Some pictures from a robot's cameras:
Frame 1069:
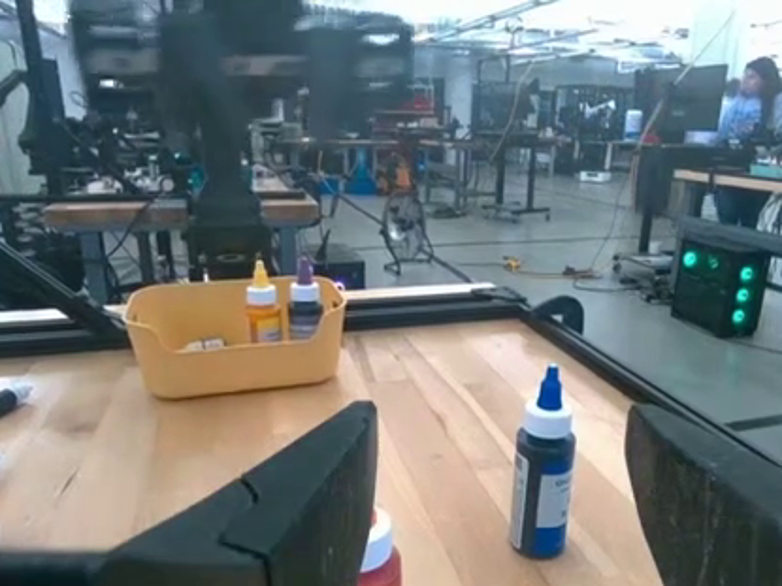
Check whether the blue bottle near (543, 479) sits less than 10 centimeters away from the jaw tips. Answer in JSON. {"value": false}
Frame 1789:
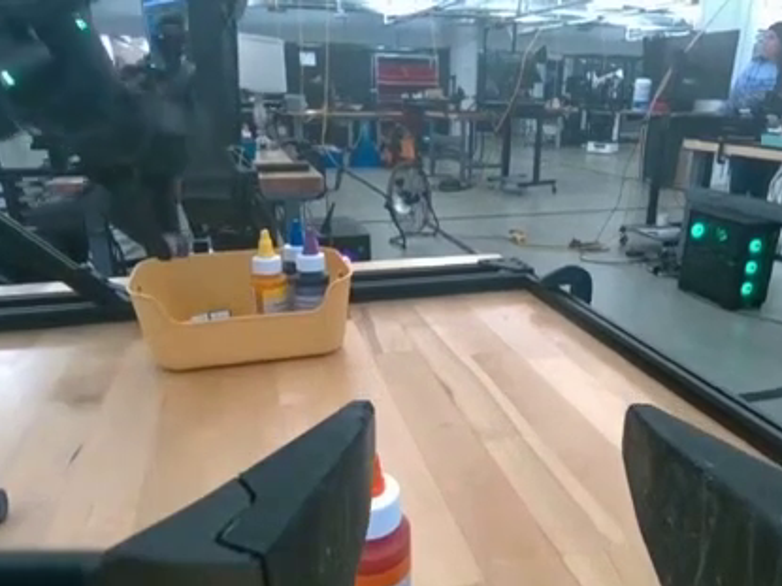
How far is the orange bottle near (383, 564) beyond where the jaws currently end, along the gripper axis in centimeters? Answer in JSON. {"value_cm": 9.7}
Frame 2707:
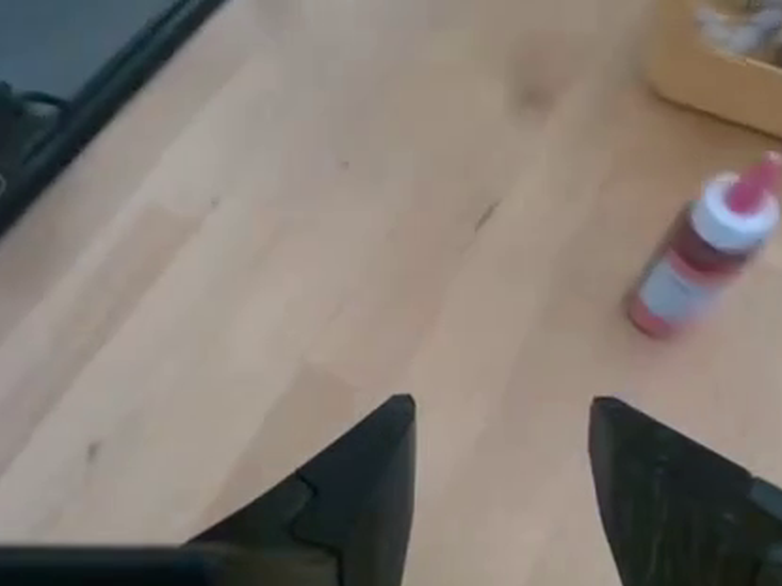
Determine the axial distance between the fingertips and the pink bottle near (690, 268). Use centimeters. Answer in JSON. {"value_cm": 15.4}
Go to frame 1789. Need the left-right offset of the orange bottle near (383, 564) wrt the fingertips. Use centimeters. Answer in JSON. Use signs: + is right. {"right_cm": -3.5}
